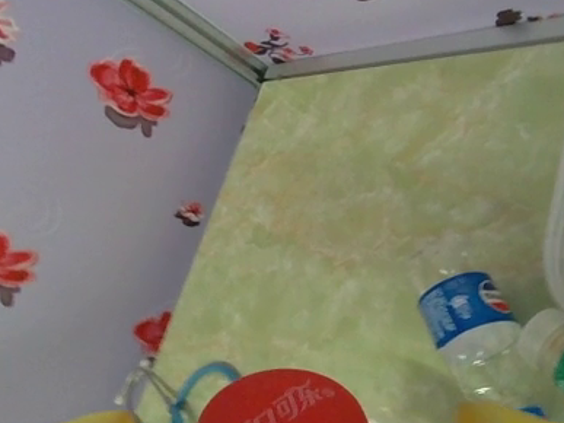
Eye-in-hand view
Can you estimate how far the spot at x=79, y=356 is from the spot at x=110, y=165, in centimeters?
about 25.2 cm

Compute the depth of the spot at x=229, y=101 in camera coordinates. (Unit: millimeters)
about 835 mm

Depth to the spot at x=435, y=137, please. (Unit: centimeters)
about 52.9 cm

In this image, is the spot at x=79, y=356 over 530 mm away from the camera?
yep

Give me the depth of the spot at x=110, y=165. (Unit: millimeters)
about 739 mm

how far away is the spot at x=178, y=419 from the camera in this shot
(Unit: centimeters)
about 63.7 cm

